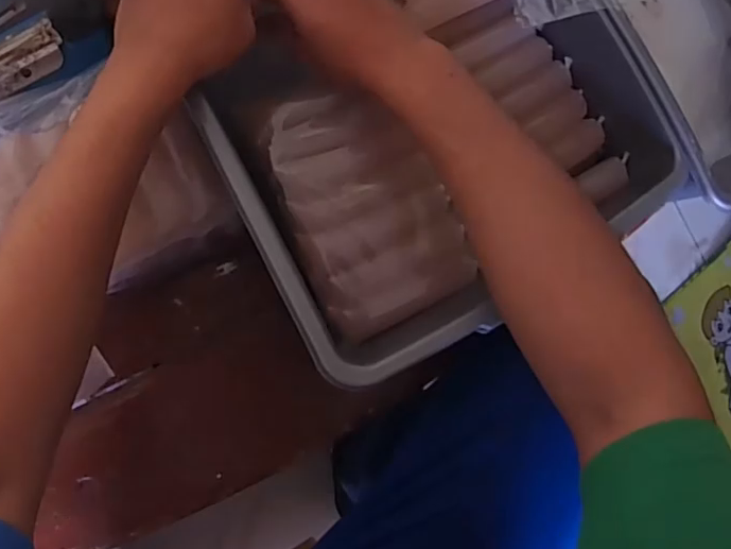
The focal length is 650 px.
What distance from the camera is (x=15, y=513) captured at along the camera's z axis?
263 millimetres

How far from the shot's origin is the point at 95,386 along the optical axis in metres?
0.449

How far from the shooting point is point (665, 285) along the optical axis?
0.892m

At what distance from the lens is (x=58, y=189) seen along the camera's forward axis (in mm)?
293

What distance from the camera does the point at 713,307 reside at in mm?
900

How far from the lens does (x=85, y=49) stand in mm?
405

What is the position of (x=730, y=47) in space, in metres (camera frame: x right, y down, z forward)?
(0.411, -0.211, 0.590)

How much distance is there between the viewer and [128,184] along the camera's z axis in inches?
12.81

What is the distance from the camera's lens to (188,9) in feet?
1.088

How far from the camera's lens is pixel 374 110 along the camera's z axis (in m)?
0.455
